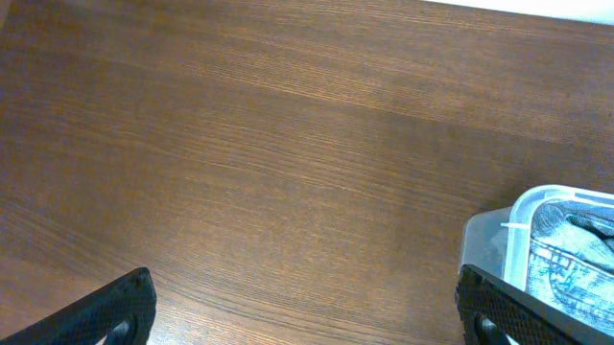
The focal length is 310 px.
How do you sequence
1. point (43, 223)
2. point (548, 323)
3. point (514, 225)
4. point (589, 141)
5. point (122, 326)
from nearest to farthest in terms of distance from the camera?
1. point (548, 323)
2. point (122, 326)
3. point (514, 225)
4. point (589, 141)
5. point (43, 223)

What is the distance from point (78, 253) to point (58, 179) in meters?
0.102

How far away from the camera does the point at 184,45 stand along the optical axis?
0.412m

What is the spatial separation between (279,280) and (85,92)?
1.184ft

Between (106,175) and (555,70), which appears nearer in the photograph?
(555,70)

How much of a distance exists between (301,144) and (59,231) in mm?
329

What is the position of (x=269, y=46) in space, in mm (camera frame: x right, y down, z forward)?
(-49, -163, 398)

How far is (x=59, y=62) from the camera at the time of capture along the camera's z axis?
1.410 feet

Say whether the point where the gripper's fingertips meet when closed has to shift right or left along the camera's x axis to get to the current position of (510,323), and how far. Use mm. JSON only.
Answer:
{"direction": "right", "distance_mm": 48}

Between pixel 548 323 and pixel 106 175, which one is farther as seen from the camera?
pixel 106 175

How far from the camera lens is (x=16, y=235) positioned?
39.9cm

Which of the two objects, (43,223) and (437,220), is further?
(43,223)

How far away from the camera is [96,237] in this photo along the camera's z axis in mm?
387

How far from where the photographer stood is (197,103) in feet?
1.305

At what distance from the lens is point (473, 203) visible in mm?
345

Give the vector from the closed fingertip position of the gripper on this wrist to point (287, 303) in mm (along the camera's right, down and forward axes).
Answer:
(-22, 114, 256)

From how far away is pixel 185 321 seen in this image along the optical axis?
14.19 inches

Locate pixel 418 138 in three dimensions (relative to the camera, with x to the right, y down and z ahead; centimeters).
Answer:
(13.0, -4.0, 36.2)

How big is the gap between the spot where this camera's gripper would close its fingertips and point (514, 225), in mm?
187

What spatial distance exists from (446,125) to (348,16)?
7.17 inches

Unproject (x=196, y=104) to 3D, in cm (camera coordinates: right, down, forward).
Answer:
(-14.2, -8.8, 39.8)

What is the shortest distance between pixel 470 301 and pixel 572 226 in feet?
0.596

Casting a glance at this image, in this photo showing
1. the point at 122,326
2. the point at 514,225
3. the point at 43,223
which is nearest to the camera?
the point at 122,326

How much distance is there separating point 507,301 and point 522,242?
0.173 meters

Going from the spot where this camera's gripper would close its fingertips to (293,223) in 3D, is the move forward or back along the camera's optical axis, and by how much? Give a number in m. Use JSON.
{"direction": "forward", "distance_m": 0.268}

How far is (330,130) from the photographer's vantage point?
0.374 metres

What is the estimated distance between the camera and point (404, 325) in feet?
1.100
